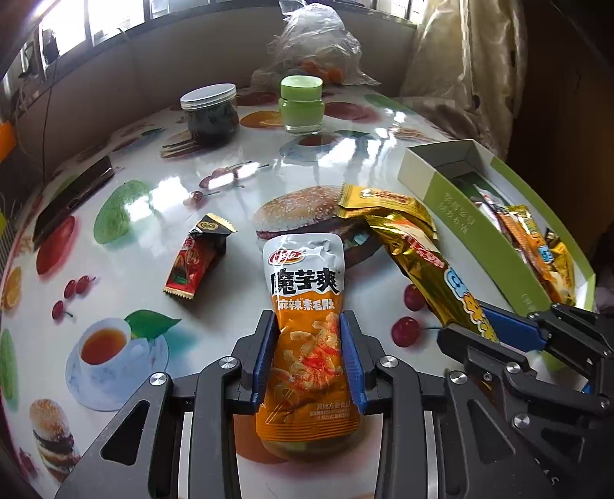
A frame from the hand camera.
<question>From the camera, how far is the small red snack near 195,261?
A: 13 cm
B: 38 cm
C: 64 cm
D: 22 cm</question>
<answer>A: 13 cm</answer>
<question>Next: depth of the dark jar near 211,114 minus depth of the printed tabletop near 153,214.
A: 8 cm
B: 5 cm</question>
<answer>B: 5 cm</answer>
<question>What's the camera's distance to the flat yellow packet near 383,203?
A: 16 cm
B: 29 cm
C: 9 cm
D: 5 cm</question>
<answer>A: 16 cm</answer>
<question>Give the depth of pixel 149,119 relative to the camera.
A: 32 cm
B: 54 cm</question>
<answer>A: 32 cm</answer>
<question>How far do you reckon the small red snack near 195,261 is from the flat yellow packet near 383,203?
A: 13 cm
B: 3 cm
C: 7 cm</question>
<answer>A: 13 cm</answer>
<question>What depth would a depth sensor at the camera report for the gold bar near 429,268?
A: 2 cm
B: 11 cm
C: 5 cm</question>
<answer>B: 11 cm</answer>
